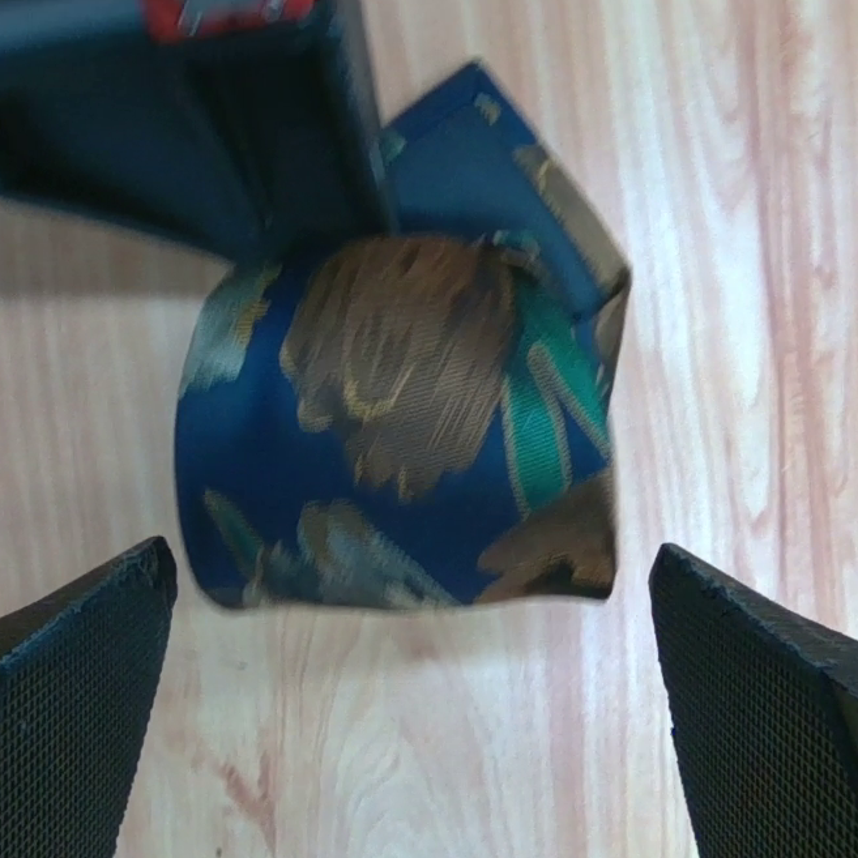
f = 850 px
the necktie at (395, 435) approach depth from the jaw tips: 1.0 cm
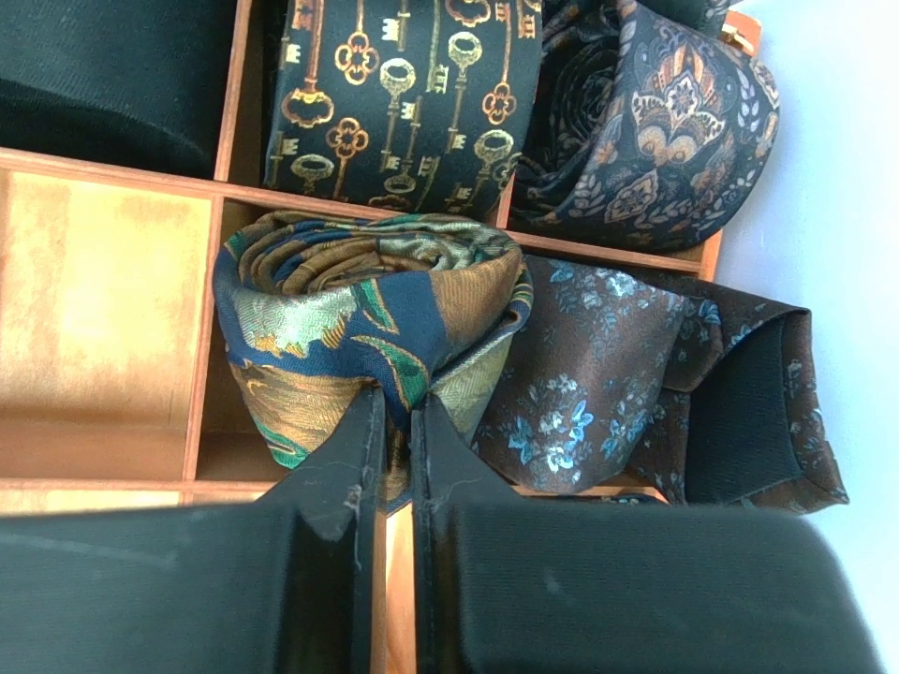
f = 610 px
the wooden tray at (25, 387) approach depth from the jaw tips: 3.0 cm
